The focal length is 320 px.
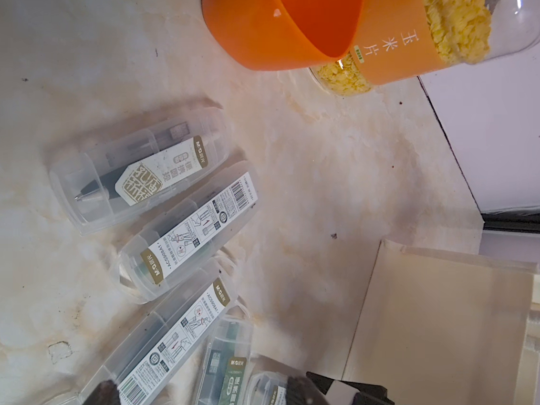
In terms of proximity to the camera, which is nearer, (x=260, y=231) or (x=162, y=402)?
(x=162, y=402)

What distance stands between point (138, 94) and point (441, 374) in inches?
15.51

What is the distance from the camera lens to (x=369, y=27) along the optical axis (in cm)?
29.6

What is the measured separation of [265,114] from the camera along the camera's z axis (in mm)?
304

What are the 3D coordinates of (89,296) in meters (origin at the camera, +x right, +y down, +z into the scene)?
(-0.114, 0.056, 0.181)

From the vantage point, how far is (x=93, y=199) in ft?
0.563

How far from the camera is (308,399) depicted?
0.088 m

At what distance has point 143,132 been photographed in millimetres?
199

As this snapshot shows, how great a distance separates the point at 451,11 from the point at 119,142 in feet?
0.819

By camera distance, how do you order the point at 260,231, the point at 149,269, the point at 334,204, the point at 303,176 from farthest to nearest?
the point at 334,204, the point at 303,176, the point at 260,231, the point at 149,269

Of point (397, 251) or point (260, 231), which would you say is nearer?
point (260, 231)

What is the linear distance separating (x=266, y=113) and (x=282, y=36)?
0.299ft

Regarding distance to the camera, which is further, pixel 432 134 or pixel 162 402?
pixel 432 134

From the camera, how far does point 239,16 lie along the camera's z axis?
224 mm

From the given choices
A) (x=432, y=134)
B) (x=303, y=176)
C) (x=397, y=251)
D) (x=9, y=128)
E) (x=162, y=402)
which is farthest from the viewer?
(x=432, y=134)

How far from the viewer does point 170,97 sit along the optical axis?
22.6 cm

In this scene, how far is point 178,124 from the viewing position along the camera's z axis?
0.220 metres

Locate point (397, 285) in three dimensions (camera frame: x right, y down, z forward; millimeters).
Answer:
(156, 102, 454)

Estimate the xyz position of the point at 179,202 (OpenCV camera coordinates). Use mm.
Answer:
(-67, 0, 225)

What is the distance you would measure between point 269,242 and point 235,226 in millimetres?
66

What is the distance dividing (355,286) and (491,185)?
0.542 meters

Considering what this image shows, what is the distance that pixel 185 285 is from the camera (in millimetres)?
222

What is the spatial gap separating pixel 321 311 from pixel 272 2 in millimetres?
295
